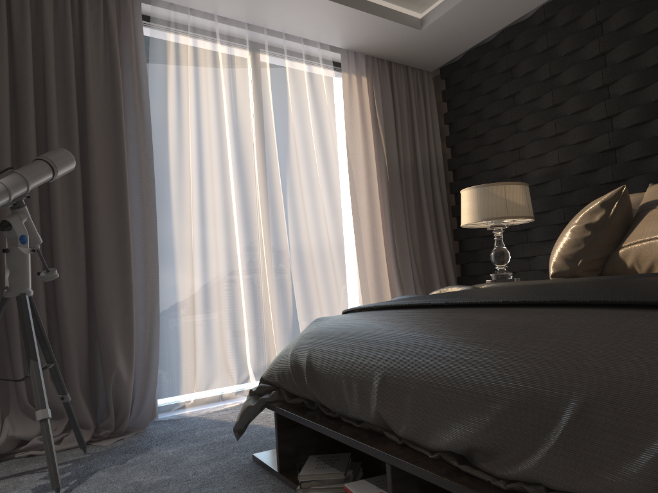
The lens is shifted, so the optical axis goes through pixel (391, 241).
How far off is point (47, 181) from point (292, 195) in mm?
1687

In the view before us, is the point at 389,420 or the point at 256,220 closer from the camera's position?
the point at 389,420

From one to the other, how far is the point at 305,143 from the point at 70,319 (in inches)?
75.8

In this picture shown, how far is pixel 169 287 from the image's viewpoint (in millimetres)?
3332

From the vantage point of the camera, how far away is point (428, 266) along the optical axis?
4.59 metres

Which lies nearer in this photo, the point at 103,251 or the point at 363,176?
the point at 103,251

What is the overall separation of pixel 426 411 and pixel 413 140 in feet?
12.0

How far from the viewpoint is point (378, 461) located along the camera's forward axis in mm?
2023

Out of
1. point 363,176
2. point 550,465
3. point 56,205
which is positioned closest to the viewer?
point 550,465

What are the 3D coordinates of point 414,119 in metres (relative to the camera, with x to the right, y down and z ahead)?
(0.19, -1.02, 4.72)

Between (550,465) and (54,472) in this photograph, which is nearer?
(550,465)

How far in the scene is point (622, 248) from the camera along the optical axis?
2185mm

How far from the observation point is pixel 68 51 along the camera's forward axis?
120 inches

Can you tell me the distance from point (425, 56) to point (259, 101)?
149 cm

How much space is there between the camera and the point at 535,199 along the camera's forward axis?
395 cm

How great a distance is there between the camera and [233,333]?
140 inches

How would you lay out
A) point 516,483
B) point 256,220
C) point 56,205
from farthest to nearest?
1. point 256,220
2. point 56,205
3. point 516,483

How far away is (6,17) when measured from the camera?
2.88 metres

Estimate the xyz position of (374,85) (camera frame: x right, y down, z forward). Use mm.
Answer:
(-133, -1241, 4515)

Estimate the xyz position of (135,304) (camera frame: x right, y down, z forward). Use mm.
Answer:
(-1416, 354, 3136)

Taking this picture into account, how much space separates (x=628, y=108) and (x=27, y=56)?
329 cm

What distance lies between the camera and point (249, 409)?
85.3 inches

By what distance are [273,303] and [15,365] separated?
1.51m
